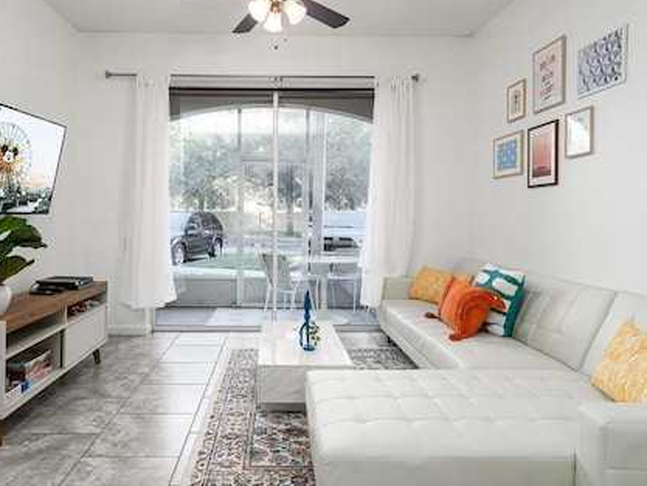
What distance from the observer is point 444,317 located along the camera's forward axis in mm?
3312

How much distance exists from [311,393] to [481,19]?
357cm

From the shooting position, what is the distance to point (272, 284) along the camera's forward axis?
4.52 metres

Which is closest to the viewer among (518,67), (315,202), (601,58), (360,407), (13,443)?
(360,407)

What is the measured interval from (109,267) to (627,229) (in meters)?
4.02

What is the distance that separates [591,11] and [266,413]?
3075mm

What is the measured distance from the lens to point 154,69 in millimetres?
4068

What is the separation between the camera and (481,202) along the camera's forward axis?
14.0 ft

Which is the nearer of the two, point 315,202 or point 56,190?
point 56,190

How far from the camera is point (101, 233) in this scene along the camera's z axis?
412 centimetres

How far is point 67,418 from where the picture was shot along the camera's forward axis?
8.27 ft

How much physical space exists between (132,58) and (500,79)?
334cm

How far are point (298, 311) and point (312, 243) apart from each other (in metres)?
0.76

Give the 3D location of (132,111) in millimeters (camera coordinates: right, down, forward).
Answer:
(-1848, -1275, 4104)

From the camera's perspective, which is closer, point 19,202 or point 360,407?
point 360,407

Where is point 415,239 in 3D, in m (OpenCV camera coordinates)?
(0.87, -0.04, 4.51)

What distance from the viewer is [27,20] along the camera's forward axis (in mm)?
3106

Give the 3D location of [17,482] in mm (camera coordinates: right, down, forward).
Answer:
(-1355, 1054, 1912)

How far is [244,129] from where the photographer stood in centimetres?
436

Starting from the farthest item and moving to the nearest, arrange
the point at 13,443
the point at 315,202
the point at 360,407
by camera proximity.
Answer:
the point at 315,202 → the point at 13,443 → the point at 360,407

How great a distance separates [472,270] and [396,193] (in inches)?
38.7

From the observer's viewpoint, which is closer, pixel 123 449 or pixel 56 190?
pixel 123 449

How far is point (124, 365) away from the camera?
3.42 m
